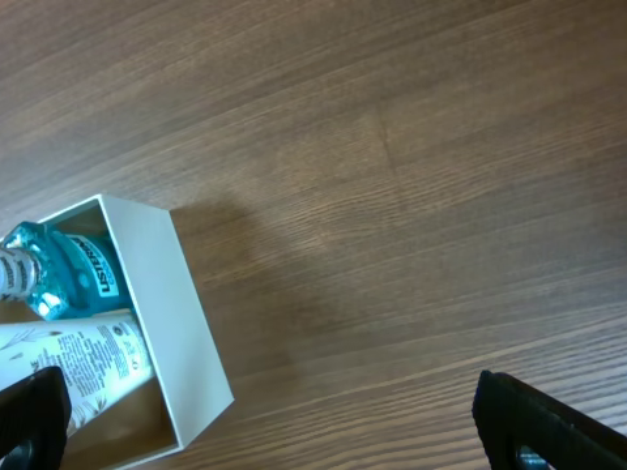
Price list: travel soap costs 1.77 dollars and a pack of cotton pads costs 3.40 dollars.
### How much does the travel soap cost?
The travel soap costs 1.77 dollars.

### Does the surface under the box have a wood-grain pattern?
Yes, the surface has a brown wood-grain pattern.

### What is the true 3D distance from pixel 423,306 to the box at 175,313? Use a full sentence.
The distance separating pixel 423,306 and the box at 175,313 is roughly 0.200 meters.

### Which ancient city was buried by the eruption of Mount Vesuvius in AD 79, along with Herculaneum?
Pompeii

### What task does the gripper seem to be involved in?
Packing or unpacking toiletries

### Give me the depth of the box at 175,313. Use a full sentence.
Judging by eye, the box at 175,313 is 0.326 meters from the camera.

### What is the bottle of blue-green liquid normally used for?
Rinsing the mouth

